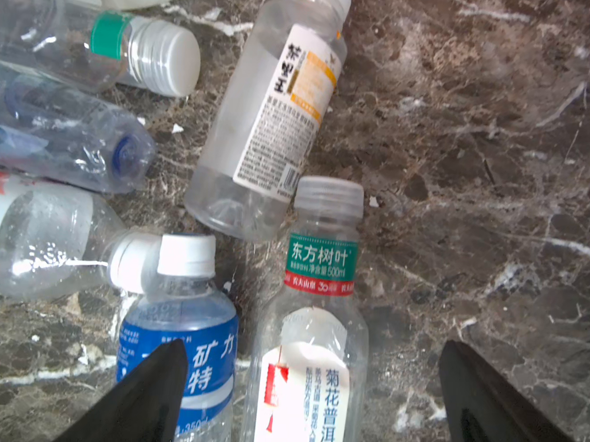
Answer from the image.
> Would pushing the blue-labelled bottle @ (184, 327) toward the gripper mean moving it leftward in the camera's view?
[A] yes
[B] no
B
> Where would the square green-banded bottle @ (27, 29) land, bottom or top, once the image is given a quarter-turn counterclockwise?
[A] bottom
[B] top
A
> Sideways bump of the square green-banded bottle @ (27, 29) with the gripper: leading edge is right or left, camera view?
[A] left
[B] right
A
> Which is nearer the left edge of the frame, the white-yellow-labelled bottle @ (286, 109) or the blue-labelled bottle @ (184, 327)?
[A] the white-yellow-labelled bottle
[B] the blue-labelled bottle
B
